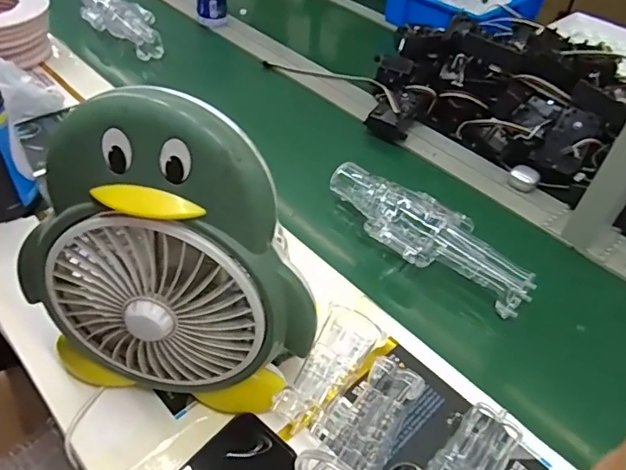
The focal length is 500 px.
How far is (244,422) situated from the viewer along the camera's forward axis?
26.73 inches

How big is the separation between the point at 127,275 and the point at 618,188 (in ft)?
1.948

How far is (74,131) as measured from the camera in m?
0.349

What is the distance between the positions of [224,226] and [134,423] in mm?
238

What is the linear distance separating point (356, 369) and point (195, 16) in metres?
0.970

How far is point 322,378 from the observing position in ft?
1.595

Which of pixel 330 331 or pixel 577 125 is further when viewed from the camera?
pixel 577 125

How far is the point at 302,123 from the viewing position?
38.03 inches

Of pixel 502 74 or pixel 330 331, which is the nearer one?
pixel 330 331

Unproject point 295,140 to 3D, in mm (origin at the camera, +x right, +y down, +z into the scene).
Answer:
(-35, -186, 980)

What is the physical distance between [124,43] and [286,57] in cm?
38.1

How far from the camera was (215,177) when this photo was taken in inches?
13.69

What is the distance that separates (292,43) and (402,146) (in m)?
1.501

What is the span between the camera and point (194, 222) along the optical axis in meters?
0.361

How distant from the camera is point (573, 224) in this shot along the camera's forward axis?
2.287 feet

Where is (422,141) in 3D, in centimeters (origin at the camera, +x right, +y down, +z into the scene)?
(19.1, -16.4, 87.2)

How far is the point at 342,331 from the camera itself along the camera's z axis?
531 mm

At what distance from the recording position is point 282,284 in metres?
0.406

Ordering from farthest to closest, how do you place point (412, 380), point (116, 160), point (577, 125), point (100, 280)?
point (577, 125)
point (412, 380)
point (100, 280)
point (116, 160)

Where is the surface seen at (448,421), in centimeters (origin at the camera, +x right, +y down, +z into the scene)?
(13.4, 18.5, 49.6)

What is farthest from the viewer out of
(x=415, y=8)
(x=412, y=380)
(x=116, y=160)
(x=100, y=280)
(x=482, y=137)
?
(x=415, y=8)

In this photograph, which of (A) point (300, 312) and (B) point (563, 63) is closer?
(A) point (300, 312)

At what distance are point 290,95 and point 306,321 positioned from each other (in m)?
0.645
